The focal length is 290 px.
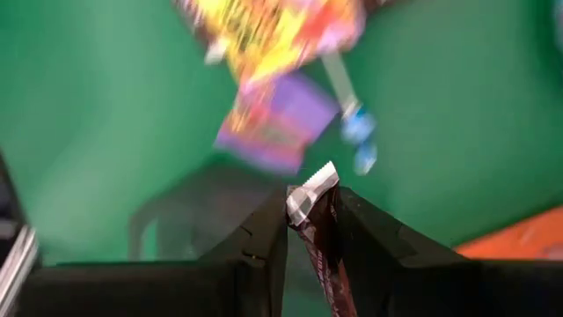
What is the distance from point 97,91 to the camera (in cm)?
24.9

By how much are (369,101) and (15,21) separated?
0.966 ft

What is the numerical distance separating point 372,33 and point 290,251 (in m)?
0.198

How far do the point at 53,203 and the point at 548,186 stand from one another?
47.0cm

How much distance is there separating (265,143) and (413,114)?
11.0 centimetres

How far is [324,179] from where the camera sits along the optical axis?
9.4cm

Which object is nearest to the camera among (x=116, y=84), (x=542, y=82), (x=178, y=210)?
(x=542, y=82)

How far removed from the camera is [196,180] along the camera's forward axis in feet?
0.875

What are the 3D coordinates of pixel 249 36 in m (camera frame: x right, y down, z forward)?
(-0.020, -0.078, 0.185)

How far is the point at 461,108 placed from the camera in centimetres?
19.1

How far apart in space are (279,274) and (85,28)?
0.825ft

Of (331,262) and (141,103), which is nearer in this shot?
(331,262)

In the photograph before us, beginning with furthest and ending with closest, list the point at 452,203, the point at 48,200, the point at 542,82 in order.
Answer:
the point at 48,200, the point at 452,203, the point at 542,82

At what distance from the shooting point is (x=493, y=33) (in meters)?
0.169

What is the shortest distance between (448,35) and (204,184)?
220 mm

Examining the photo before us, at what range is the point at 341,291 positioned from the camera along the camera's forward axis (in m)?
0.099

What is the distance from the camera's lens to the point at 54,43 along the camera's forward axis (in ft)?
0.783

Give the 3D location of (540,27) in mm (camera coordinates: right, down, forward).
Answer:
(149, -74, 164)

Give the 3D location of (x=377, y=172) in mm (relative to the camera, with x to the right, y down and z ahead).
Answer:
(76, 12, 224)

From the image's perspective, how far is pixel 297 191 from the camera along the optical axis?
9.5cm

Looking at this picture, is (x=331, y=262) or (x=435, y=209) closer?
(x=331, y=262)

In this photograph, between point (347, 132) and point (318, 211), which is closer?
point (318, 211)

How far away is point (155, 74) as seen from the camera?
0.230m
